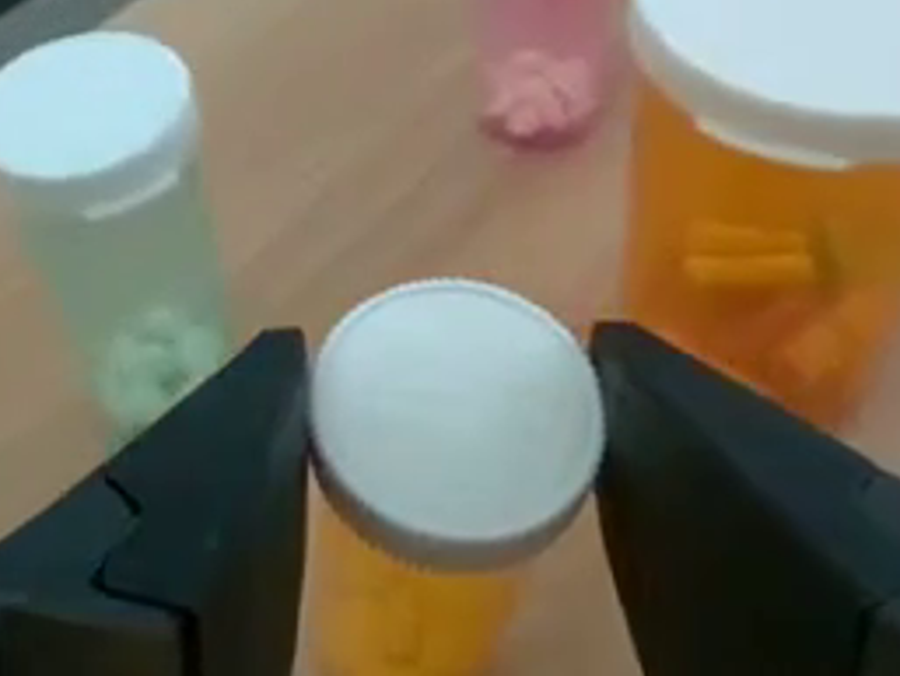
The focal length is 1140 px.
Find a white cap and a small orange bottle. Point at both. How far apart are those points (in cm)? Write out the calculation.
White cap: at (453, 418), depth: about 10.1 cm
Small orange bottle: at (418, 611), depth: about 12.0 cm
Difference across the image: about 2.5 cm
Depth difference = 12.0 - 10.1 = 1.9 cm
Distance = sqrt(difference across the image^2 + depth difference^2) = sqrt(2.5^2 + 1.9^2) = 3.1 cm
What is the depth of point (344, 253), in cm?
19.6
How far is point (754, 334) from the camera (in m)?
0.15
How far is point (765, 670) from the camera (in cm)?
7.0
